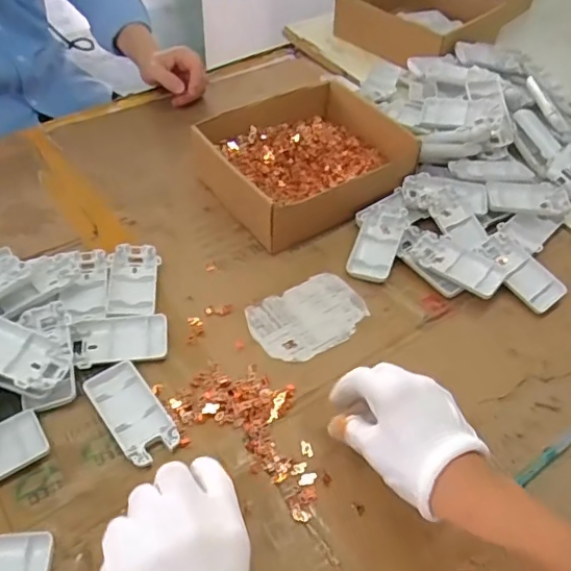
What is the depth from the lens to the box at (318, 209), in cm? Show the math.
Opposite edges: (218, 200), (394, 121)
True size across the view: about 23.2 cm
Size in pixels = sqrt((394 - 218)^2 + (200 - 121)^2) = 193 px
Focal length: about 580 px
Distance = focal length * true size / size in pixels = 580 * 23.2 / 193 = 69.7 cm
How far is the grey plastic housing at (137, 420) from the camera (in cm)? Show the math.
Opposite edges: (95, 374), (152, 462)
True size across the view: about 8.8 cm
Size in pixels = sqrt((152 - 95)^2 + (462 - 374)^2) = 105 px
Distance = focal length * true size / size in pixels = 580 * 8.8 / 105 = 48.6 cm
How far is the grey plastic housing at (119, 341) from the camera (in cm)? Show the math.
Opposite edges: (73, 345), (168, 334)
True size across the view: about 8.8 cm
Size in pixels = sqrt((168 - 73)^2 + (345 - 334)^2) = 96 px
Distance = focal length * true size / size in pixels = 580 * 8.8 / 96 = 53.2 cm
